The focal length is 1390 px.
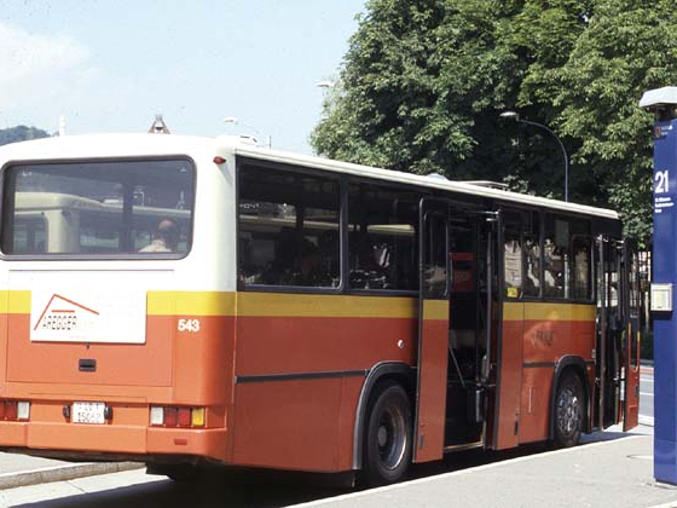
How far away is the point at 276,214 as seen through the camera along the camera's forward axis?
11.4 meters

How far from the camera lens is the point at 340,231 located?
12195 mm

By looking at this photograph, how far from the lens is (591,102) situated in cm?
4036

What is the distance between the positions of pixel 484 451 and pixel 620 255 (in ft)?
11.4

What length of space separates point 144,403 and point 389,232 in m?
3.41

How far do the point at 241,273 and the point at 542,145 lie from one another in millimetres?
38677

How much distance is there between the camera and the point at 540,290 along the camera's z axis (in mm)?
15928

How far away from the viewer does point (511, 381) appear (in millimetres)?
15146

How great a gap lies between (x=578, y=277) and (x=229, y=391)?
7.51m

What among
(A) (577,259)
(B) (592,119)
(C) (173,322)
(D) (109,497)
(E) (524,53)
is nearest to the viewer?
(C) (173,322)

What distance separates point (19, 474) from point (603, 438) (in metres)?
8.97

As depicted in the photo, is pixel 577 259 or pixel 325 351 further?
pixel 577 259

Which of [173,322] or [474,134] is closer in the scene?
[173,322]

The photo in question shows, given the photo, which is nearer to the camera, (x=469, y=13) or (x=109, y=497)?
(x=109, y=497)

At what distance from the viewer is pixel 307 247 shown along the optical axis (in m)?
11.8

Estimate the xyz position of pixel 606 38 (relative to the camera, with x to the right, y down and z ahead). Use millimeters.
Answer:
(7780, -6270, 40302)

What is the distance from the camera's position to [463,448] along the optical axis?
47.4ft

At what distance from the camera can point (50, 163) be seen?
37.2ft

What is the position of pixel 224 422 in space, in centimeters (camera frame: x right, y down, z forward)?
(-86, 128, 1049)

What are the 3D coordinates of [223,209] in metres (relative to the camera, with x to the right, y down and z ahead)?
(-0.89, -0.34, 10.68)

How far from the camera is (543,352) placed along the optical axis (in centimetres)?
1599

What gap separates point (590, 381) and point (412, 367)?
4.84 m

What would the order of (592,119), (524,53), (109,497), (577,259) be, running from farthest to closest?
(524,53) > (592,119) > (577,259) > (109,497)
